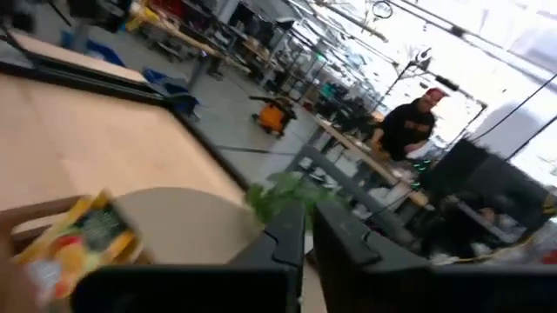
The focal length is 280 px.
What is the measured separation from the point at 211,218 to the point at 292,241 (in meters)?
0.41

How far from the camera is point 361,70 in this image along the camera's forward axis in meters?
4.17

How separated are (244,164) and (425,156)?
186.2 cm

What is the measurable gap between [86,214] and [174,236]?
14.3 centimetres

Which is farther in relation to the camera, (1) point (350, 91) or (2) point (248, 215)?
(1) point (350, 91)

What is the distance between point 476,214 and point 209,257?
9.665 ft

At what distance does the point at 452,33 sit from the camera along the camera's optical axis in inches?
117.88

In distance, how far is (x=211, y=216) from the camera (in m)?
0.45

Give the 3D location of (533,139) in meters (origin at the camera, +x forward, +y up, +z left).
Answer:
(2.831, 0.187, -2.576)

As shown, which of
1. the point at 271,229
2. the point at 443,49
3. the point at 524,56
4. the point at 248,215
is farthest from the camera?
the point at 443,49

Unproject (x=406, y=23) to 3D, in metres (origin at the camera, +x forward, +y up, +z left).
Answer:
(3.740, 1.796, -1.682)

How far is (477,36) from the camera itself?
2878 mm

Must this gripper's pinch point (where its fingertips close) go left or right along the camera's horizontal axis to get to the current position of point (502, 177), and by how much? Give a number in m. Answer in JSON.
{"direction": "right", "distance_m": 1.995}

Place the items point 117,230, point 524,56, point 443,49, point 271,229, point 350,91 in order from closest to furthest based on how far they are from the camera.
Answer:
point 271,229 < point 117,230 < point 524,56 < point 443,49 < point 350,91

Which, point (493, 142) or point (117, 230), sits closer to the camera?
point (117, 230)

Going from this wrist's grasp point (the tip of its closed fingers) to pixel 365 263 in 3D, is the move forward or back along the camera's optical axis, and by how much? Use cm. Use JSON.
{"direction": "back", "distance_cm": 5.0}

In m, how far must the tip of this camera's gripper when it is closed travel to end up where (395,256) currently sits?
0.05

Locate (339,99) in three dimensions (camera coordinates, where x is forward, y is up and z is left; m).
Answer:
(4.368, 0.907, -0.923)

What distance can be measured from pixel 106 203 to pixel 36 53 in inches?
17.93

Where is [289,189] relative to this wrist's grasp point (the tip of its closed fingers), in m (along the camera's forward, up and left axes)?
(0.358, -0.035, -0.004)

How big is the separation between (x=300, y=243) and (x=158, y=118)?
0.63 meters

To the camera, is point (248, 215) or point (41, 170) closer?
point (41, 170)

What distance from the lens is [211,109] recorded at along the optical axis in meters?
3.49

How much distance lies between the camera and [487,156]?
256.1 cm

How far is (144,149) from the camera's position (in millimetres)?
494

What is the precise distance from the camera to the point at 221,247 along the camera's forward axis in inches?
16.06

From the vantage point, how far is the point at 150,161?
0.47m
